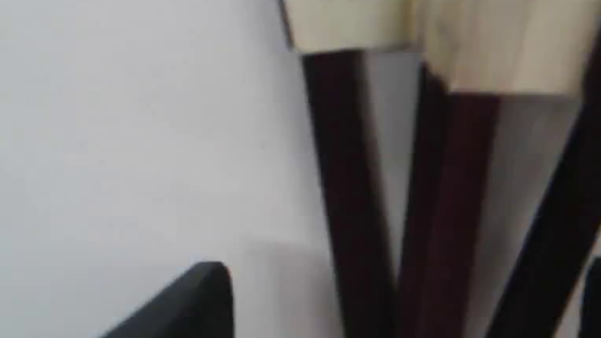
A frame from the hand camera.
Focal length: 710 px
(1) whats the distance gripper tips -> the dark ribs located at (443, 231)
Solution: I'd put it at 2.1 centimetres.
